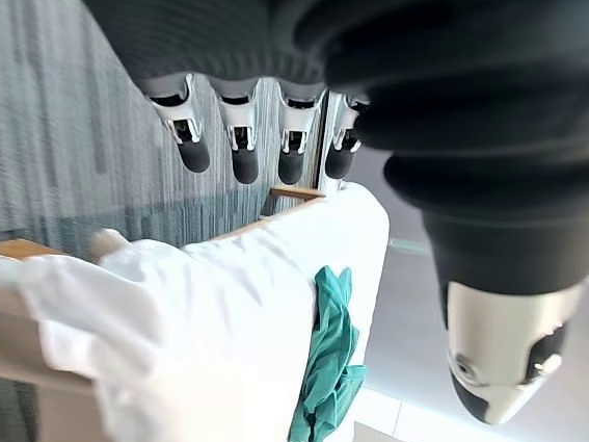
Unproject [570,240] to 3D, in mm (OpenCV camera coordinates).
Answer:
(59, 4, 69)

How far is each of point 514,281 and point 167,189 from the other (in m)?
1.01

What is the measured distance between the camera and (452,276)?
89 mm

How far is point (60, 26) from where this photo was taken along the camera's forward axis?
0.66 meters

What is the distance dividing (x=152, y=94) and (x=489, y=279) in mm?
113

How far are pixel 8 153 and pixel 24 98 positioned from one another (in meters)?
0.10

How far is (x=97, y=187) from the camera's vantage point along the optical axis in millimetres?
782

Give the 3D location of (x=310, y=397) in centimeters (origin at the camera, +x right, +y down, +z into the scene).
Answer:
(3.1, 34.7, 61.1)

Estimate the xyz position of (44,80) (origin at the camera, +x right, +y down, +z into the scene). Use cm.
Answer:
(-47.5, -26.4, 65.0)

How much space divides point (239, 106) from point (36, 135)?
69.7 centimetres

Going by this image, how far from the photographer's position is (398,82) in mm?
63

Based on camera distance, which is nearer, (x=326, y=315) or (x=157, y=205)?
(x=326, y=315)

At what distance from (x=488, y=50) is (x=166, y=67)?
7.2 cm

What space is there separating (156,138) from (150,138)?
2.1cm

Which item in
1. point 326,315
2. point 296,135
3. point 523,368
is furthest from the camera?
point 326,315

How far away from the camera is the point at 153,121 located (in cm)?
90.1

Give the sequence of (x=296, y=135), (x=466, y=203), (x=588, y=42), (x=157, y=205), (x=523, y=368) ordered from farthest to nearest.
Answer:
(x=157, y=205)
(x=296, y=135)
(x=523, y=368)
(x=466, y=203)
(x=588, y=42)

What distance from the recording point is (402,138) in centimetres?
6.9

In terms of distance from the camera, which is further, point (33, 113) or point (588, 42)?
point (33, 113)

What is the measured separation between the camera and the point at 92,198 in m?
0.78

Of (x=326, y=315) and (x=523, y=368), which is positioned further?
(x=326, y=315)

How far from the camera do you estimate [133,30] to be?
7.8cm

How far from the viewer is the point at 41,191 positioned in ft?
2.21
